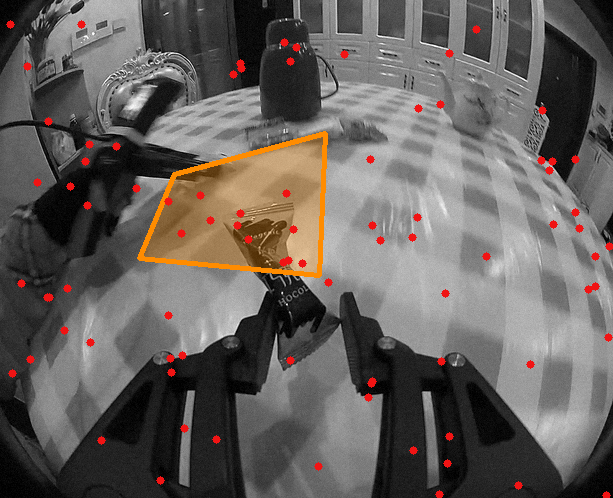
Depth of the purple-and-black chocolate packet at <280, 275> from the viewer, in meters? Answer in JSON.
{"result_m": 0.102}
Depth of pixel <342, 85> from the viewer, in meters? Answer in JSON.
{"result_m": 0.766}
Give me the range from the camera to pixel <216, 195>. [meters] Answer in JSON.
{"result_m": 0.268}
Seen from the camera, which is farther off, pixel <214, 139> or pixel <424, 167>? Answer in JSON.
{"result": "pixel <214, 139>"}
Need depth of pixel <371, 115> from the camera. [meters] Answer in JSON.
{"result_m": 0.486}
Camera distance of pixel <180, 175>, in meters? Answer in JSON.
{"result_m": 0.222}
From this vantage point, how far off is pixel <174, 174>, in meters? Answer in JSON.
{"result_m": 0.213}
